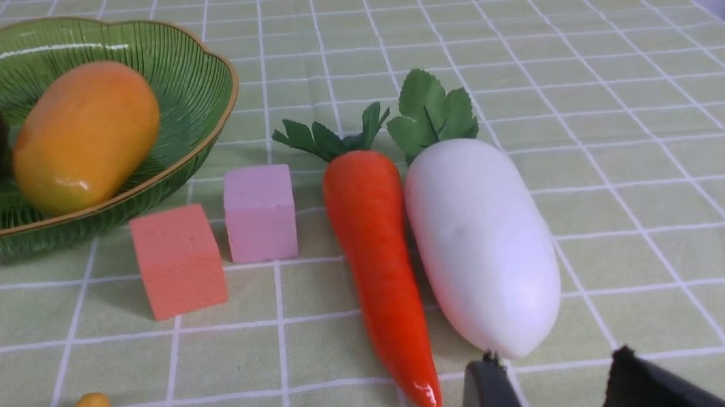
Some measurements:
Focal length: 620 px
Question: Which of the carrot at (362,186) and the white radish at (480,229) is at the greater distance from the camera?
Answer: carrot

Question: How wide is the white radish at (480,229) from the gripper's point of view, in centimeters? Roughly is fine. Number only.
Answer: 6

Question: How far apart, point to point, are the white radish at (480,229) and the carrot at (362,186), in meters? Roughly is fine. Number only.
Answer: 0.07

